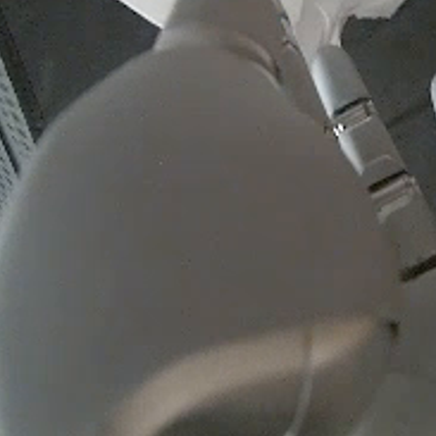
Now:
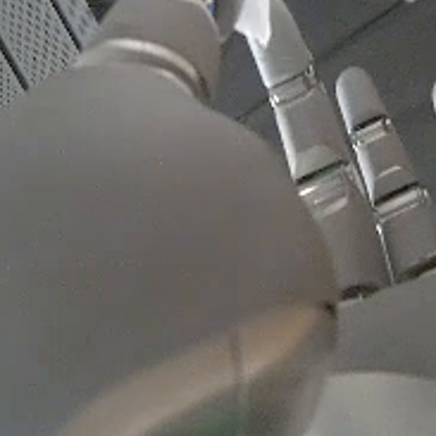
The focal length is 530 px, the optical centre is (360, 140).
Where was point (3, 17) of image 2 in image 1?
out of view
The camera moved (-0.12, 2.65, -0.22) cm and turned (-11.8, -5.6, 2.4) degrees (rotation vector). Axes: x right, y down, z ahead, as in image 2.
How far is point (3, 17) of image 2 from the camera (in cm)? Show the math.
Match in image 1: out of view, so can't triangulate
Estimated depth ~ 138.0 cm
